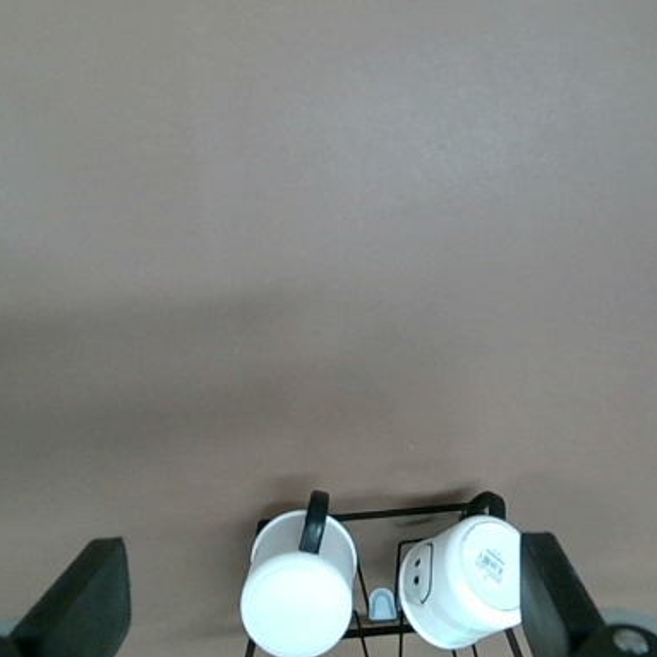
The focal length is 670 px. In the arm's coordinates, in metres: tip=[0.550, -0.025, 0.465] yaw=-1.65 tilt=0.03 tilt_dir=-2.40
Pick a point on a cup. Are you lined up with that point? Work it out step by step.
Cup: at (299, 589)
Spot straight below the gripper: (342, 301)
Offset right in the image ~ -0.036 m
Offset up in the image ~ -0.202 m
Image right, in the arm's axes = (cos(yaw), sin(yaw)) = (cos(-1.65), sin(-1.65)) = (-0.079, -0.997)
Image up, in the arm's axes = (-sin(yaw), cos(yaw)) = (0.997, -0.079)
Move = offset right * image right + offset up * image up = -0.036 * (-0.079, -0.997) + (-0.202) * (0.997, -0.079) = (-0.199, 0.052) m
New position = tip + move = (0.550, -0.025) + (-0.199, 0.052) = (0.351, 0.027) m
Distance to move = sqrt((-0.199)**2 + 0.052**2) = 0.206 m
Lined up (within 0.02 m)? 0.206 >= 0.02, so no
